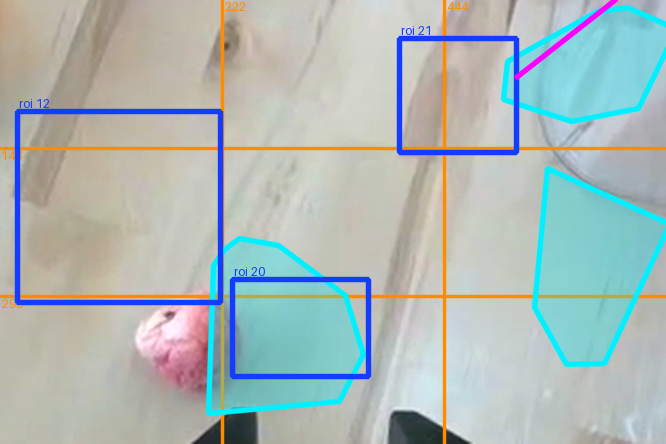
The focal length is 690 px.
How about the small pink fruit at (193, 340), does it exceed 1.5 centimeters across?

Yes

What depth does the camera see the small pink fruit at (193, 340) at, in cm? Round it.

18 centimeters

